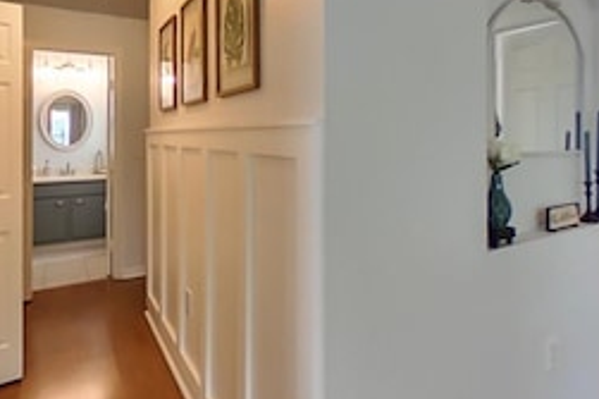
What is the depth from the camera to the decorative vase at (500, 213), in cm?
181.6
